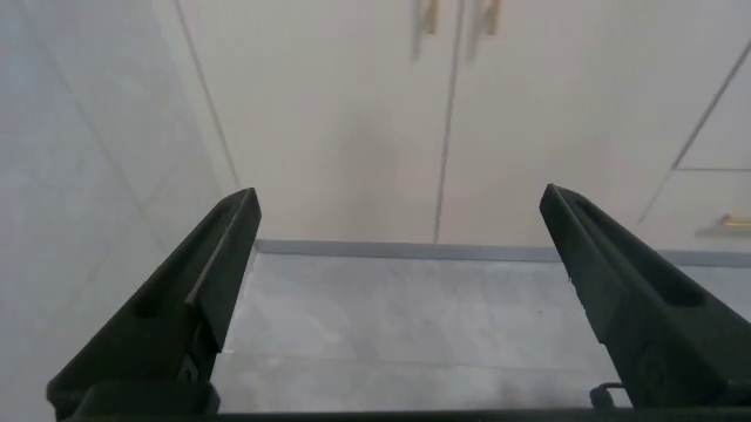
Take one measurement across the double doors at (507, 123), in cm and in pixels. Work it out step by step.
Real span ≈ 78.5 cm
Opposite edges: (220, 123), (695, 123)
Span in the image = 695 − 220 = 475 px
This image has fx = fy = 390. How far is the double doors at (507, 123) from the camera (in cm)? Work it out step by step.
Distance from the camera = focal length × real span ÷ span in the image = 390 × 78.5 ÷ 475 = 64.5 cm
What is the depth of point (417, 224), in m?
0.80
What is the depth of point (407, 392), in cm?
70.9
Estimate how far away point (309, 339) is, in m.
0.79
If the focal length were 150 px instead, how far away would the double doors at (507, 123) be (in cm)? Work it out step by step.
Distance from the camera = focal length × real span ÷ span in the image = 150 × 78.5 ÷ 475 = 24.8 cm
